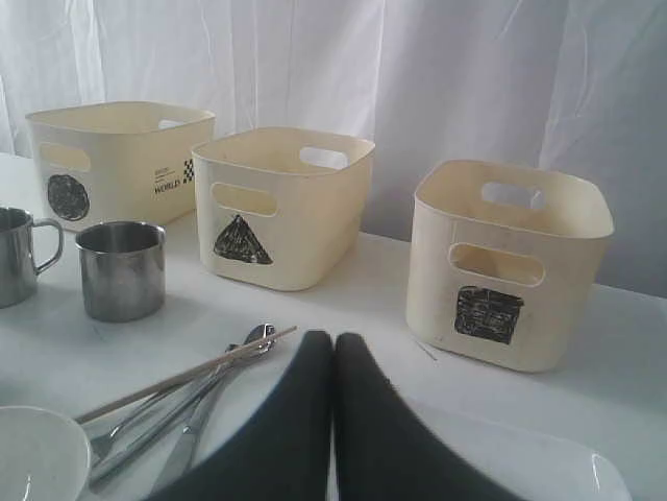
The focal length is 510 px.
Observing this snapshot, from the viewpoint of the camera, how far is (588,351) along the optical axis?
52.5 centimetres

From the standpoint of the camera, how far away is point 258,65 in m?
0.824

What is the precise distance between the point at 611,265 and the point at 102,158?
2.253 feet

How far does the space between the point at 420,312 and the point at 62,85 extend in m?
0.860

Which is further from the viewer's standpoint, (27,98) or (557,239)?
(27,98)

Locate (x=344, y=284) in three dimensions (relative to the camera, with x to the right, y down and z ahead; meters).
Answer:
(0.015, 0.066, 0.622)

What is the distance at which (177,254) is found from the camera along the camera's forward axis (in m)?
0.671

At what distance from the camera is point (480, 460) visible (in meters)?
0.378

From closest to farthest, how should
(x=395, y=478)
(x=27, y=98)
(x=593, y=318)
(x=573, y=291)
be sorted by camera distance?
(x=395, y=478) < (x=573, y=291) < (x=593, y=318) < (x=27, y=98)

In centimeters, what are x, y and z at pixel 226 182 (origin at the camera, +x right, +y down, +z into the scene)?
(-11.2, -5.1, 54.5)

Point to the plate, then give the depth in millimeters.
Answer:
(589, 475), 372 millimeters

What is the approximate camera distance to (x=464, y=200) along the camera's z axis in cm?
64.6

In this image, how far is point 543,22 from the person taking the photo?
65.1cm

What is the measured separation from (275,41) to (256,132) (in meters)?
0.182

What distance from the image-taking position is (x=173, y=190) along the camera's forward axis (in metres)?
0.715

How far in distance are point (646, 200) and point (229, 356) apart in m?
0.578

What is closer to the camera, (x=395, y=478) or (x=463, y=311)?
(x=395, y=478)

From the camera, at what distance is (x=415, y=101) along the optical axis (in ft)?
2.454
